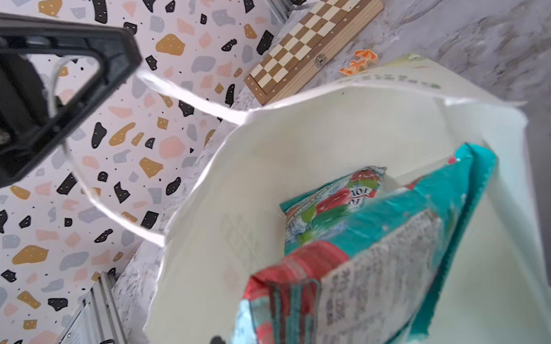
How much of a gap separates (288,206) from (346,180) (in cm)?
7.5

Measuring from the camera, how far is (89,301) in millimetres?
621

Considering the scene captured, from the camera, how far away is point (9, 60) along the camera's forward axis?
0.399 ft

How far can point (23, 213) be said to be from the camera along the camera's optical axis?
525 mm

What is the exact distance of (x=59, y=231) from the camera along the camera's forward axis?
1.883 ft

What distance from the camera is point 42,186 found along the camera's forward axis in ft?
1.755

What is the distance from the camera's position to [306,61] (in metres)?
0.537

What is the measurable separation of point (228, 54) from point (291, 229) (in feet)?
1.624

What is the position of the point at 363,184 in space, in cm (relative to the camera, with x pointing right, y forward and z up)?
(9.1, 35.2, -1.3)

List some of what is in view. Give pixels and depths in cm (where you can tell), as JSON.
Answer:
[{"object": "wooden chessboard", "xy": [313, 39], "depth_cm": 55.5}, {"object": "teal-red snack packet", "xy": [364, 280]}]

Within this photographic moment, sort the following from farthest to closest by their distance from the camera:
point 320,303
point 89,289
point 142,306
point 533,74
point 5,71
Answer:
point 89,289
point 142,306
point 533,74
point 5,71
point 320,303

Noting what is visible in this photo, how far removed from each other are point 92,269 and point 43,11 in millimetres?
499

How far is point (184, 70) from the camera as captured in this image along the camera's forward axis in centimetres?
66.1

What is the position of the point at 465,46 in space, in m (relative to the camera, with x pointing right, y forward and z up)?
(0.223, 0.411, 0.142)

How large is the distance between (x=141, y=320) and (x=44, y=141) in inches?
18.51

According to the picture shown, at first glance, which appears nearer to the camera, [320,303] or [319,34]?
[320,303]

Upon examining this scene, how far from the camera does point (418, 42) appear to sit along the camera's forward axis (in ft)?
1.497

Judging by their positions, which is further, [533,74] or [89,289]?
[89,289]
